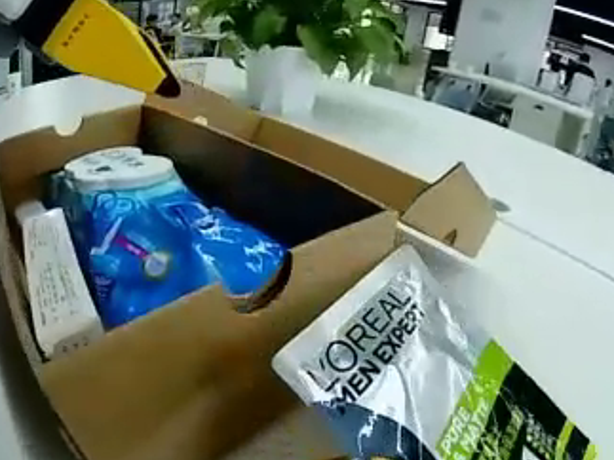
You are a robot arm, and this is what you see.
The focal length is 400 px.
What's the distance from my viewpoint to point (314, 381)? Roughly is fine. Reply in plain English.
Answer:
Point (314, 381) has a depth from the camera of 116 mm.
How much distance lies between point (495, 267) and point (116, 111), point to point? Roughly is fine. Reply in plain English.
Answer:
The distance of point (495, 267) from point (116, 111) is about 365 mm.
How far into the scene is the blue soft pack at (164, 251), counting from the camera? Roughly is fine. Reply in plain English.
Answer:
The distance between the lens and the blue soft pack at (164, 251) is 207 mm.
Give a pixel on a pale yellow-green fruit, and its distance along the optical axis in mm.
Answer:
This photo doesn't show any pale yellow-green fruit.
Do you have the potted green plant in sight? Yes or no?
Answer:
yes
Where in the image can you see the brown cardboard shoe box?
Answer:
(191, 373)
